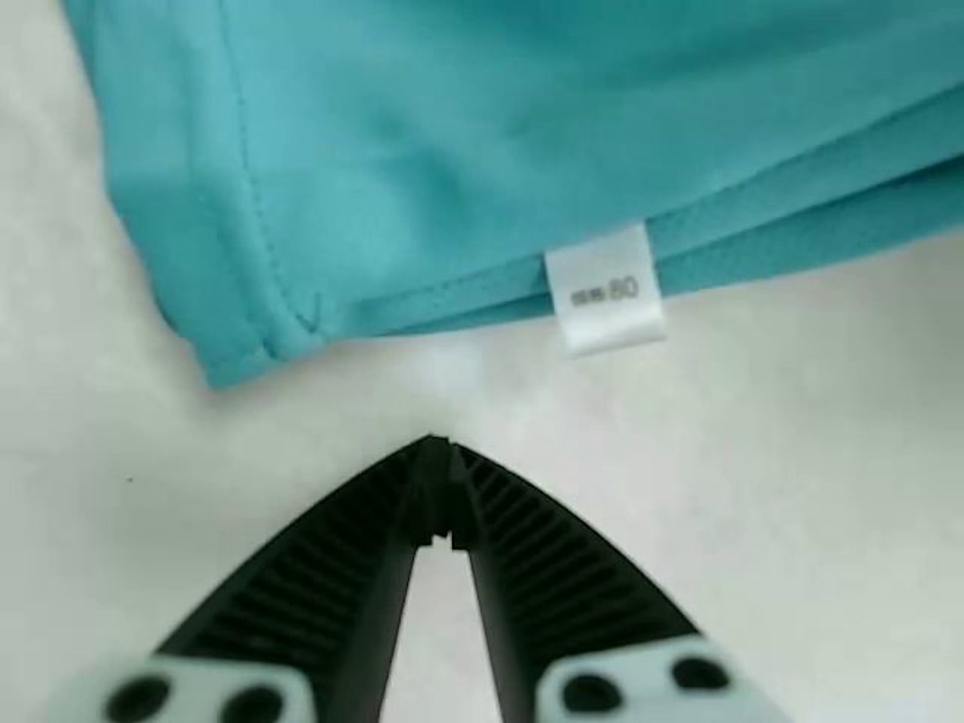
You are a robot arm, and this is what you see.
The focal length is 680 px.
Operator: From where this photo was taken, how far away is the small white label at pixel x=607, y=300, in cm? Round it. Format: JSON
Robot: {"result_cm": 11}
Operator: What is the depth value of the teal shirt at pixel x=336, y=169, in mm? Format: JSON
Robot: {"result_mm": 108}
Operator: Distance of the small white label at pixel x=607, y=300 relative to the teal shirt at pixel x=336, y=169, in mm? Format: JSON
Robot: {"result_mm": 48}
